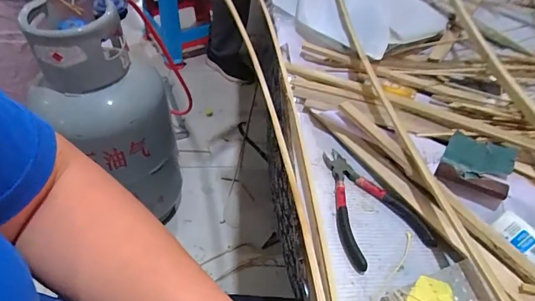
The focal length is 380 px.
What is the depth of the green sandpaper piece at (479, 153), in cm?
42.6
